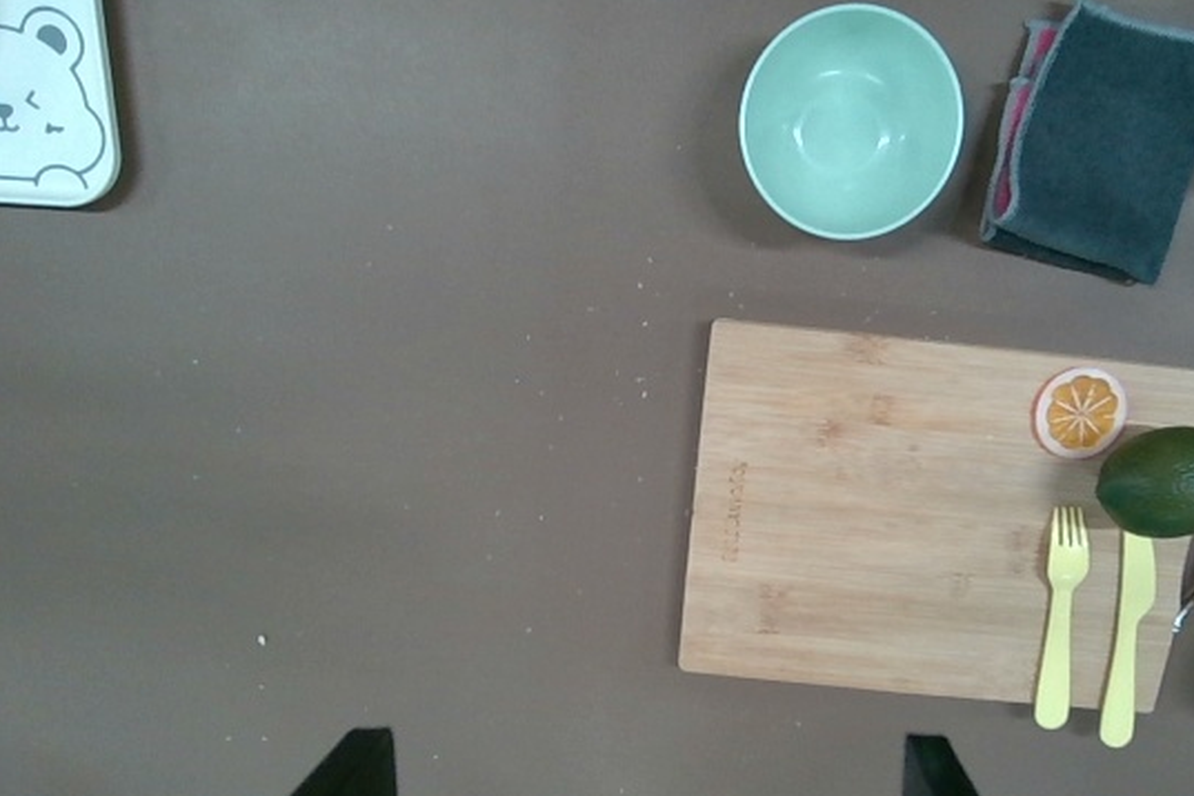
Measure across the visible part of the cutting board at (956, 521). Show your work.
True span ≈ 23.7 cm
Edges: (939, 694), (974, 347)
Apparent span = √((974 − 939)² + (694 − 347)²) = 349 px
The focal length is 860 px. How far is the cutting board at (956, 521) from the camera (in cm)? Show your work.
Depth = focal length × true span ÷ apparent span = 860 × 23.7 ÷ 349 = 58.4 cm
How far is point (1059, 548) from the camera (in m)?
0.548
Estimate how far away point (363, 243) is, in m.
0.531
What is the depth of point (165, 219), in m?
0.529
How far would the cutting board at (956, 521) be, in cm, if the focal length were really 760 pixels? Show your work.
Depth = focal length × true span ÷ apparent span = 760 × 23.7 ÷ 349 = 51.6 cm
